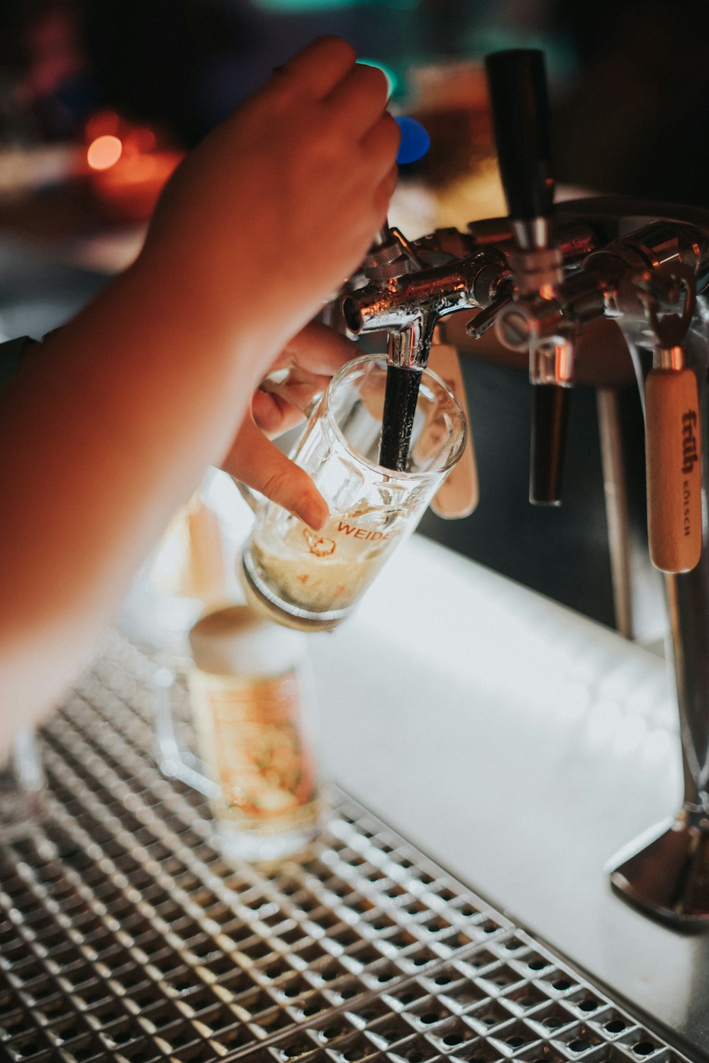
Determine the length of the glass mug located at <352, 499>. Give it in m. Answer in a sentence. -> Along its longest axis, the glass mug located at <352, 499> measures 0.12 metres.
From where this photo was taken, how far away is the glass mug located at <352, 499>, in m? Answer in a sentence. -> The range from the camera to the glass mug located at <352, 499> is 0.62 metres.
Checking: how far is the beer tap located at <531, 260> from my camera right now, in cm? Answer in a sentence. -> The camera is separated from the beer tap located at <531, 260> by 52 centimetres.
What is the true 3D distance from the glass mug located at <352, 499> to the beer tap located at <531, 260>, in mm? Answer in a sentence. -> A string stretched from the glass mug located at <352, 499> to the beer tap located at <531, 260> would measure 142 millimetres.
